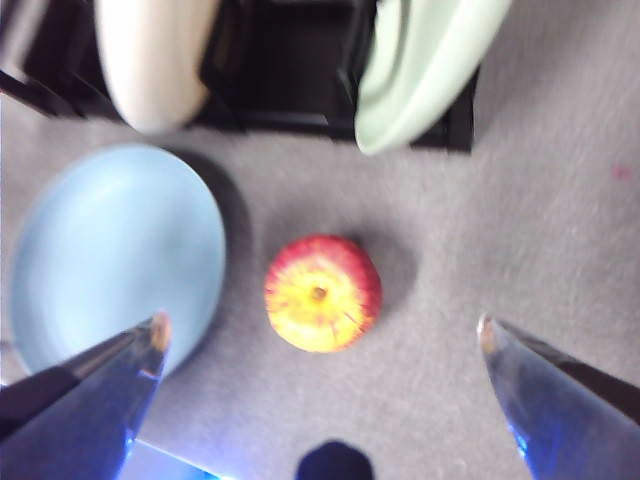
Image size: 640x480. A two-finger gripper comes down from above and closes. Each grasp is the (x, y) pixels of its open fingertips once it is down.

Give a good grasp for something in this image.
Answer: [[308, 364], [354, 228]]

